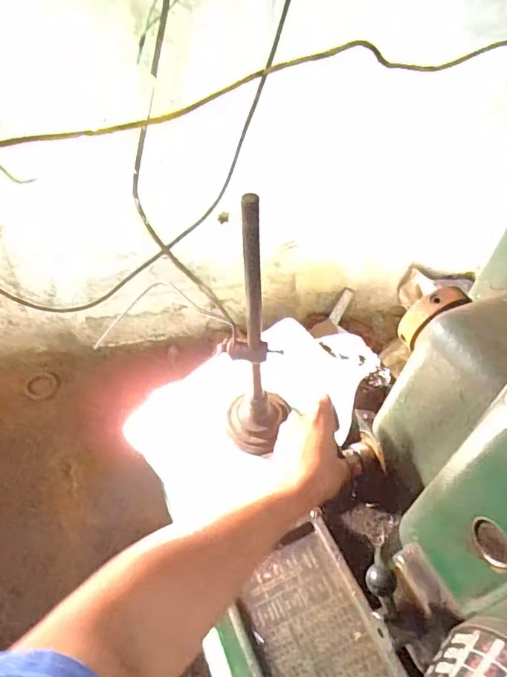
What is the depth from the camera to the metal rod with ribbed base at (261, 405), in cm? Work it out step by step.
Opposite edges: (257, 195), (251, 454)
Actual size across the line of sight ≈ 27.1 cm
Size in the image = √((257 − 251)² + (454 − 195)²) = 259 px
Focal length ≈ 510 px
Distance from the camera = focal length × actual size ÷ size in the image = 510 × 27.1 ÷ 259 = 53.4 cm
